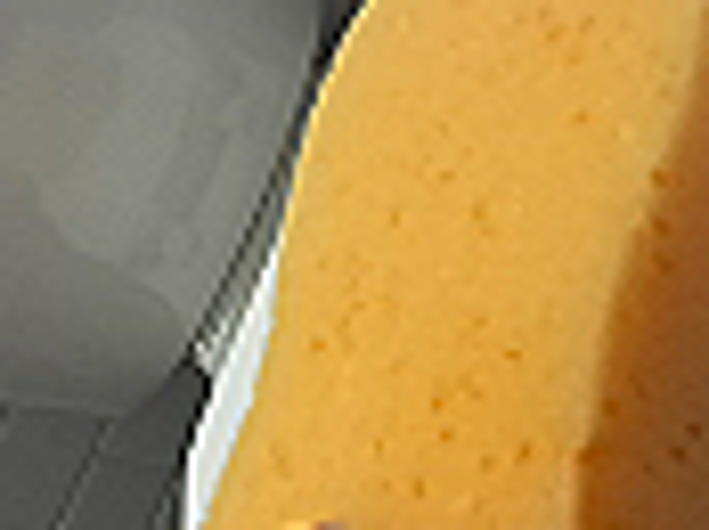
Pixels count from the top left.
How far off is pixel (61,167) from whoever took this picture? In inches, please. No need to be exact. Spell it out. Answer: fourteen inches
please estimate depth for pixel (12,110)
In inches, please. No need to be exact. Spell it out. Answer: fourteen inches
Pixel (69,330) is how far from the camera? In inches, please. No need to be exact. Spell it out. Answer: fifteen inches
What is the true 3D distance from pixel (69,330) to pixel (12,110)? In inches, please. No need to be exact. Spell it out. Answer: four inches
